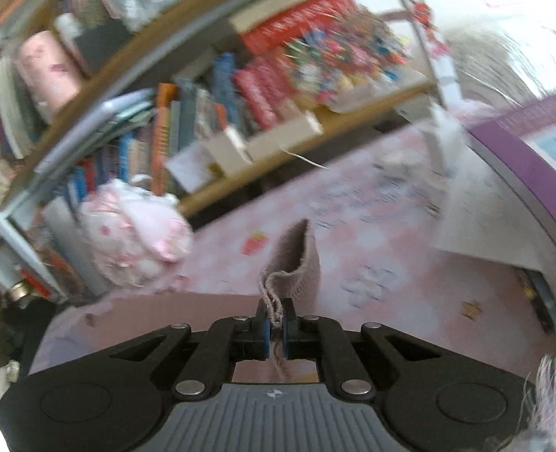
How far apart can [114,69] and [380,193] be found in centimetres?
42.9

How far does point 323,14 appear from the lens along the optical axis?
370 millimetres

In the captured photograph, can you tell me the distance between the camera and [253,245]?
366mm

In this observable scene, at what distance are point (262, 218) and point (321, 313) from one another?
0.201 m

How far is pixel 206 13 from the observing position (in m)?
0.362

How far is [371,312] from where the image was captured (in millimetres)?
211

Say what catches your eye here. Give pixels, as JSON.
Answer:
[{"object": "brown cuff", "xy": [293, 266]}]

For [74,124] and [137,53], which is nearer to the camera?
[137,53]

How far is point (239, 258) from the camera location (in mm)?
360

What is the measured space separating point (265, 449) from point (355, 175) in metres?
0.359

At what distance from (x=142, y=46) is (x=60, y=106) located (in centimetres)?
17.4

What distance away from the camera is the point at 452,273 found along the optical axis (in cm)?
19.4

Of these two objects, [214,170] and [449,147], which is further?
[214,170]

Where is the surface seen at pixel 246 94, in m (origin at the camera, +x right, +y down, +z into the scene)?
(-0.051, -0.220, 0.436)

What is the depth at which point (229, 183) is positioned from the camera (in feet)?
1.537

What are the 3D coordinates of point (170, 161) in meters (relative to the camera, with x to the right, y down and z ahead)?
(-0.193, -0.117, 0.478)

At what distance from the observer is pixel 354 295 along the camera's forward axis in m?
0.233

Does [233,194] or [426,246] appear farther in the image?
[233,194]
